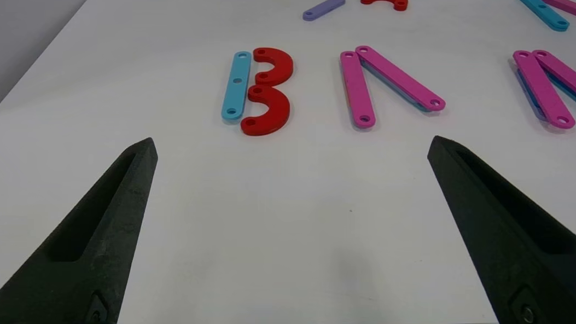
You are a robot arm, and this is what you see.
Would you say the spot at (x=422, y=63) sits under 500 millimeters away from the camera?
Yes
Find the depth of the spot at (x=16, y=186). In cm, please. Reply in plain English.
The spot at (x=16, y=186) appears at a camera distance of 28.4 centimeters.
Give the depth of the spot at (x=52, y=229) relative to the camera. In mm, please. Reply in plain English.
The range from the camera to the spot at (x=52, y=229) is 257 millimeters.
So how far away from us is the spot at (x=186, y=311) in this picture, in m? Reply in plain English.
The spot at (x=186, y=311) appears at a camera distance of 0.216 meters.
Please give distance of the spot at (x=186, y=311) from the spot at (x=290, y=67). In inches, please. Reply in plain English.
A straight line from the spot at (x=186, y=311) to the spot at (x=290, y=67) would be 10.6 inches long.
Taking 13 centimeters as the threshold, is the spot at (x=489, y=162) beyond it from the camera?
Yes
